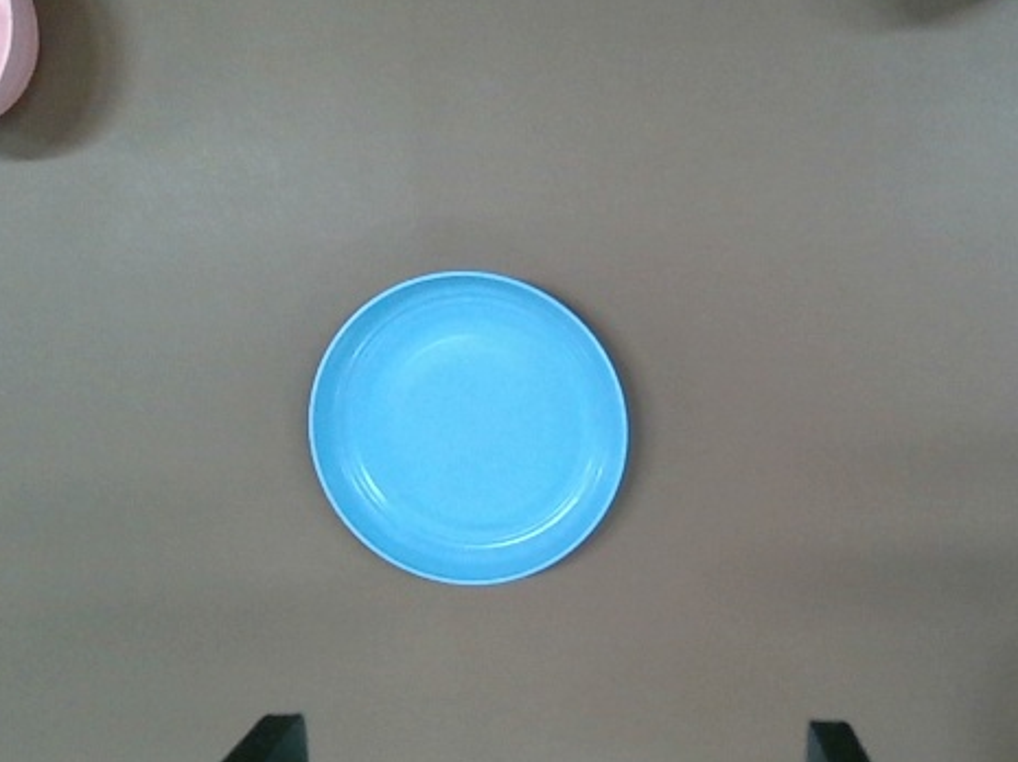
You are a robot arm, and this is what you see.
Q: What's the camera depth reading for the blue plate?
A. 545 mm B. 1104 mm
A: A. 545 mm
Q: Grasp planning: width of the blue plate?
A. 108 mm B. 375 mm C. 699 mm D. 201 mm
A: D. 201 mm
